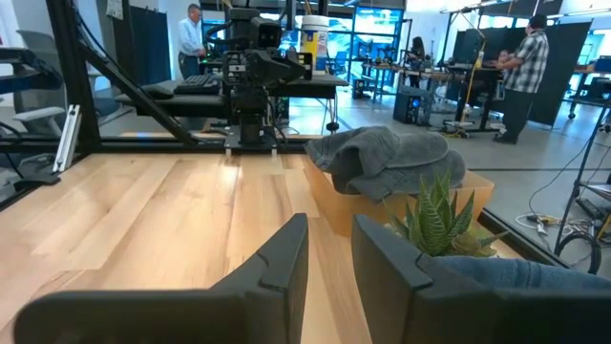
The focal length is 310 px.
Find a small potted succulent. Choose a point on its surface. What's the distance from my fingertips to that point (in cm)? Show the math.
Where the fingertips would meet: at (333, 227), depth: about 10.9 cm
Small potted succulent: at (435, 228), depth: about 28.1 cm
Forward = object depth - fingertip depth = 28.1 - 10.9 = 17.2 cm
Right of the fingertips: about 11.0 cm
Down from the fingertips: about 3.1 cm
Total distance = sqrt(forward^2 + right^2 + down^2) = sqrt(17.2^2 + 11.0^2 + 3.1^2) = 20.7 cm
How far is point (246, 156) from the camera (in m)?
0.734
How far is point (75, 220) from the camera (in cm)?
43.4
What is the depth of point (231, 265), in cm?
36.3
